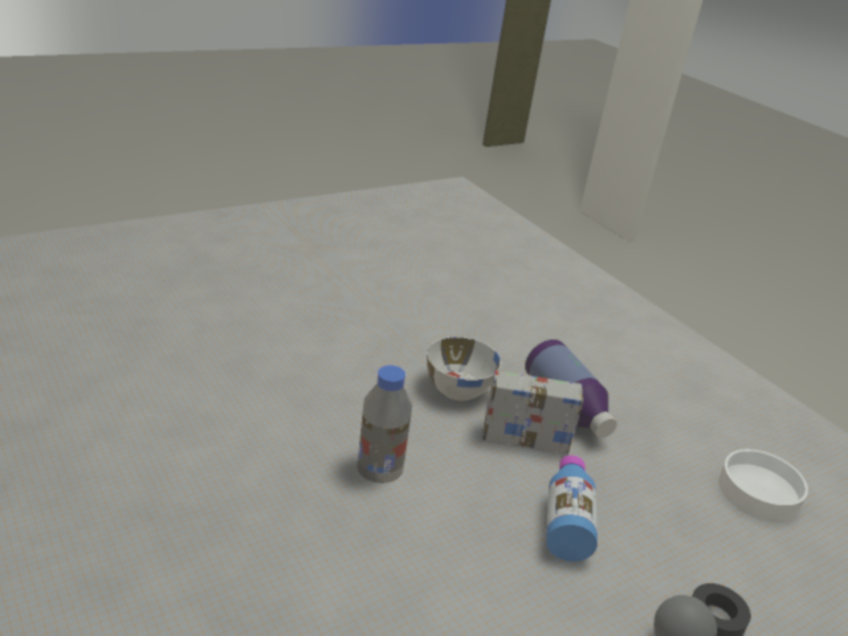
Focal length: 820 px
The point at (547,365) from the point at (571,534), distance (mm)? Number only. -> 284
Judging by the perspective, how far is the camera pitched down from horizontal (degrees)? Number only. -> 31
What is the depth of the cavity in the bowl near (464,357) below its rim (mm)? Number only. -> 45
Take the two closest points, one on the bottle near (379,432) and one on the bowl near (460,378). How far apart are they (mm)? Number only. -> 116
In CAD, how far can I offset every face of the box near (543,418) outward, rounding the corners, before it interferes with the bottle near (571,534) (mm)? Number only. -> 48
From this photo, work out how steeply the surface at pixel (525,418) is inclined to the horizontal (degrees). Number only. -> 90
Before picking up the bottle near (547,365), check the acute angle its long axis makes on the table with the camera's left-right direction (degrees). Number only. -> 68
